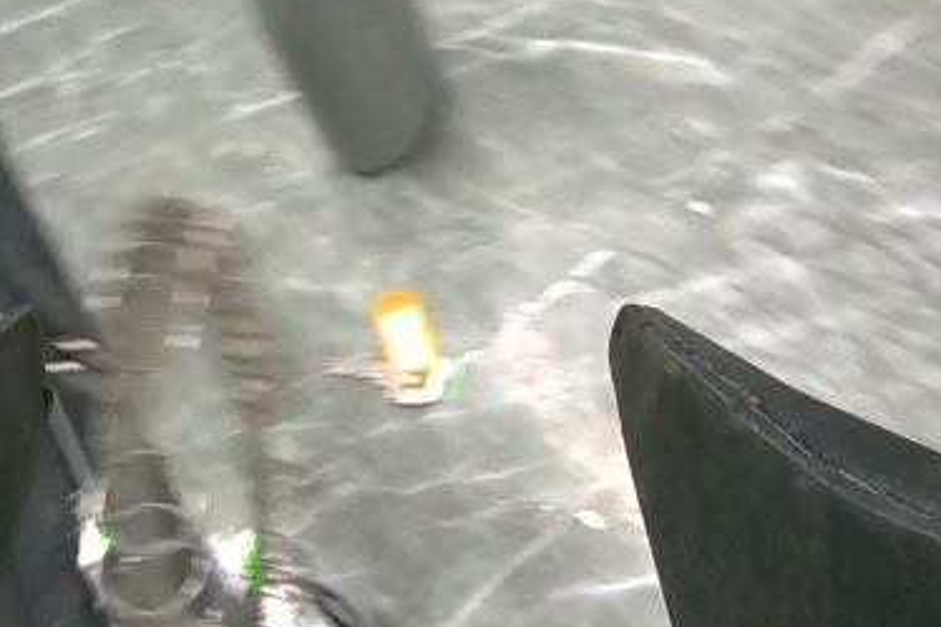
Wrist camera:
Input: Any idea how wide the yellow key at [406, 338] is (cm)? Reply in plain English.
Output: A gripper closing on the yellow key at [406, 338] needs an opening of about 2.6 cm.
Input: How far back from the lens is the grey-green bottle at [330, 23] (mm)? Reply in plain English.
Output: The camera is separated from the grey-green bottle at [330, 23] by 402 mm.
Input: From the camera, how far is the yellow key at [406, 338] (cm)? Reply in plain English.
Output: From the lens, the yellow key at [406, 338] is about 43.2 cm away.
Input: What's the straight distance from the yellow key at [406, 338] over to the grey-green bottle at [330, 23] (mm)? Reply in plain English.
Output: The estimated distance from the grey-green bottle at [330, 23] to the yellow key at [406, 338] is 139 mm.
